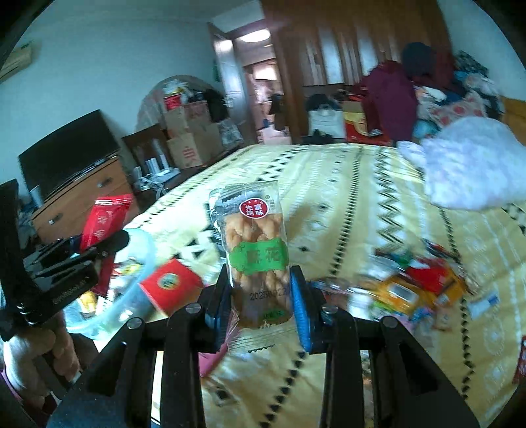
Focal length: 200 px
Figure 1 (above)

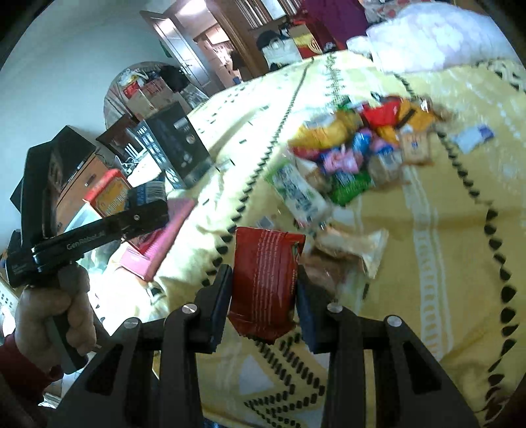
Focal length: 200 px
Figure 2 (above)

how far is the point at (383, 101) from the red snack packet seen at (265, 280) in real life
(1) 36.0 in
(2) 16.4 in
(2) 16.4 in
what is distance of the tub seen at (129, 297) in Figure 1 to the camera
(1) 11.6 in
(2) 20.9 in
(1) 11.6 in
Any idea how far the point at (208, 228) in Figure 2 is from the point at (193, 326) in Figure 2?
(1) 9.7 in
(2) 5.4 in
(1) 9.7 in
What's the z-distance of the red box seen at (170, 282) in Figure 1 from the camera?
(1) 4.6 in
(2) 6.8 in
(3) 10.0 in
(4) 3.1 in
(3) 10.0 in
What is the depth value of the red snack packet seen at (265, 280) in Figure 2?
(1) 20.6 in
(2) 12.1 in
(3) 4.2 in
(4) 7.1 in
(3) 4.2 in
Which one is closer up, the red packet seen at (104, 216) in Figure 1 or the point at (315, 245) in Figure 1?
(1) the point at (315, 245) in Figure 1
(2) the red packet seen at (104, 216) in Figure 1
(2) the red packet seen at (104, 216) in Figure 1
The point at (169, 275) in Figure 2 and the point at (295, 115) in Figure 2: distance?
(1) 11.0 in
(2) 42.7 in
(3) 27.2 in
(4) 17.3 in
(4) 17.3 in
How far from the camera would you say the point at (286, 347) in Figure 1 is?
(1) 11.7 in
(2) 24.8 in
(1) 11.7 in
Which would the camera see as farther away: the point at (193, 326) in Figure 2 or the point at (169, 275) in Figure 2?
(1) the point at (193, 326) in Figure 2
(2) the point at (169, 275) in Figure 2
(2) the point at (169, 275) in Figure 2
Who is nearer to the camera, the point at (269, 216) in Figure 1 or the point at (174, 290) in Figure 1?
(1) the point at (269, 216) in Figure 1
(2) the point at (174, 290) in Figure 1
(1) the point at (269, 216) in Figure 1
